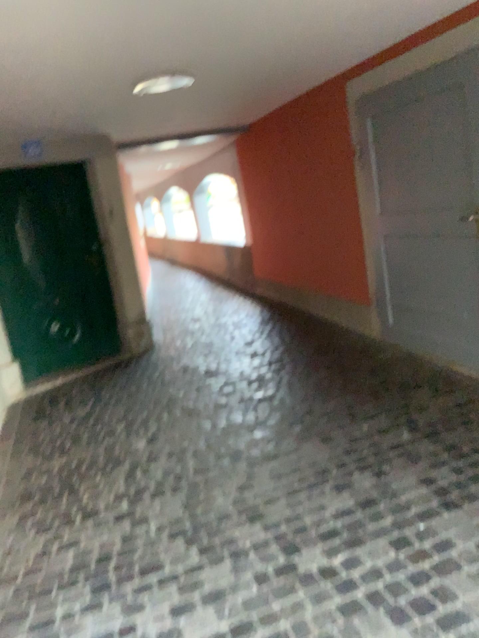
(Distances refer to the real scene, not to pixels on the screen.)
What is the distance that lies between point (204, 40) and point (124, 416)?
2451 mm

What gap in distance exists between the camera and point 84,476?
2996 millimetres

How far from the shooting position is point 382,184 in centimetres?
388

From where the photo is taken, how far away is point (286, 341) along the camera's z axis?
188 inches

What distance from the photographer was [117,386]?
445 centimetres

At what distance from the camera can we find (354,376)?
3.81 metres

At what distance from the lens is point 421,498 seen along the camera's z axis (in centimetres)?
231

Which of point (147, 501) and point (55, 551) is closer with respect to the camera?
point (55, 551)

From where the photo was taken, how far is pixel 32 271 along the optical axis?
4.79 m

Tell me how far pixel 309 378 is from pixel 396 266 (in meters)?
1.04

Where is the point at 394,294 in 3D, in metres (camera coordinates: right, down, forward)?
(1.18, -0.14, 4.07)

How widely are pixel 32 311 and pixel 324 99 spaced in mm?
3064

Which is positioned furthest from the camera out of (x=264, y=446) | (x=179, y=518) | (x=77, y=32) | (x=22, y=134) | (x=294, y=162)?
(x=294, y=162)

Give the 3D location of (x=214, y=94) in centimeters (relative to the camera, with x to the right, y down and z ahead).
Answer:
(-17, -153, 380)

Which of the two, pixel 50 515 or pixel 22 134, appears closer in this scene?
pixel 50 515

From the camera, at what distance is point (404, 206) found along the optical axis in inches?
144

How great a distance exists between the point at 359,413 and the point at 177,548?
1433 mm

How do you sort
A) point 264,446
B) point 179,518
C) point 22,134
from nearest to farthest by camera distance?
point 179,518 → point 264,446 → point 22,134

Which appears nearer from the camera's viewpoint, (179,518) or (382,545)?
(382,545)

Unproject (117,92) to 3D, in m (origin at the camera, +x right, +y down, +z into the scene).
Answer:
(-0.71, -1.29, 3.17)

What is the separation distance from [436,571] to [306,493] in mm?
696

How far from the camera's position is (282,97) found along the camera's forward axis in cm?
450

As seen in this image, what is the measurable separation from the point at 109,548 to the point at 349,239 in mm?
3085
